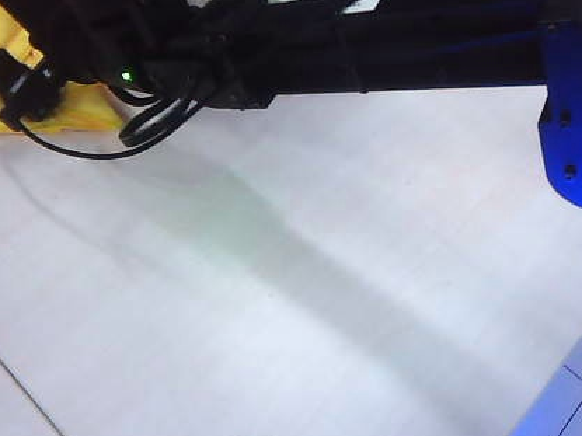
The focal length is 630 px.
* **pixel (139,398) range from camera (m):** 0.427
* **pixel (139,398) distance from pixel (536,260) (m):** 0.320
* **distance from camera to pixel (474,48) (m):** 0.307
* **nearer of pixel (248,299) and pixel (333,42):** pixel (333,42)
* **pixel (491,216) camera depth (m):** 0.531
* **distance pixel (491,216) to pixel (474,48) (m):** 0.251
